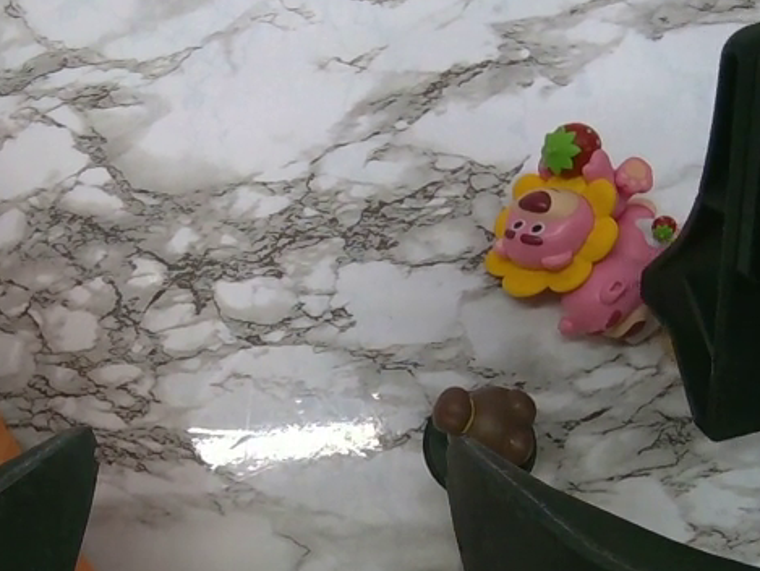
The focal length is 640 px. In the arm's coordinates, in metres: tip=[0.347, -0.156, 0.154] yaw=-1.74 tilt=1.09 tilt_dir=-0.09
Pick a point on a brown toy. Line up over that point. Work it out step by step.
Brown toy: at (491, 416)
Where the gripper would land: (325, 481)
Offset right in the picture ≈ 0.065 m
Offset up in the picture ≈ 0.019 m
Picture right, in the arm's axes = (cos(yaw), sin(yaw)) = (cos(-1.74), sin(-1.74)) = (-0.168, -0.986)
Picture up, in the arm's axes = (-sin(yaw), cos(yaw)) = (0.986, -0.168)
Move = offset right × picture right + offset up × picture up = 0.065 × (-0.168, -0.986) + 0.019 × (0.986, -0.168) = (0.008, -0.067) m
Goal = tip + move = (0.347, -0.156) + (0.008, -0.067) = (0.355, -0.223) m
Distance to move = √(0.008² + (-0.067)²) = 0.067 m
Lined up before the move (within 0.02 m)? 0.067 ≥ 0.02, so no
